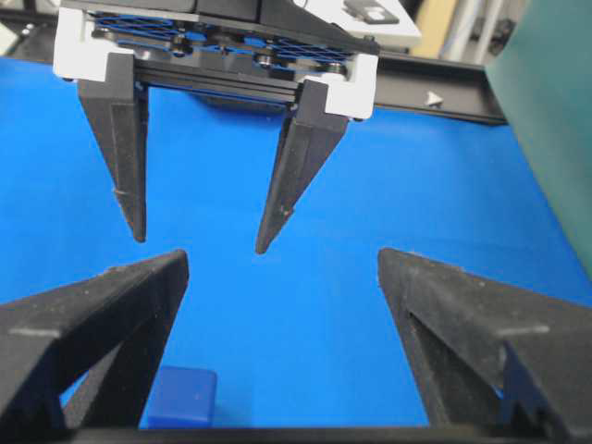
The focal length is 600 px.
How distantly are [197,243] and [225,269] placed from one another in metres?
0.040

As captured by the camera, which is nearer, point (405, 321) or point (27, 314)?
point (27, 314)

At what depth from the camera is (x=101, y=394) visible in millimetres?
119

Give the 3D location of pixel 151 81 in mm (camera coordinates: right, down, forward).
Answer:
(-54, -57, 232)

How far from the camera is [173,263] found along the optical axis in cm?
14.3

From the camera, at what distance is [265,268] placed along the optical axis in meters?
0.540

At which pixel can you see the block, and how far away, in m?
(180, 396), 0.361 m

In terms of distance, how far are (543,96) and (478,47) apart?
1719mm

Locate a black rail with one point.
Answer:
(445,93)

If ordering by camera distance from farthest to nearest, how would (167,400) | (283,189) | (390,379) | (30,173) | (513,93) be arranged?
(513,93) → (30,173) → (390,379) → (167,400) → (283,189)

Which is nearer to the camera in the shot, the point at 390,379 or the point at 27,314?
the point at 27,314

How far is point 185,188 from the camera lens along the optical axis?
607 mm

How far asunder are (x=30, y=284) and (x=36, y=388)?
437mm

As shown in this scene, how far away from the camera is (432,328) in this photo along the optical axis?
0.119 meters

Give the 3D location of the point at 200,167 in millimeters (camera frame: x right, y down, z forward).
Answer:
(-97, -66, 637)

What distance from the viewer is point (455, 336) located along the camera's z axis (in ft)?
0.348

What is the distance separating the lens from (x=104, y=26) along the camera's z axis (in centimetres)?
21.6

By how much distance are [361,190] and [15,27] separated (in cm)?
52.9

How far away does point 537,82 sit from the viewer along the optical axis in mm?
764
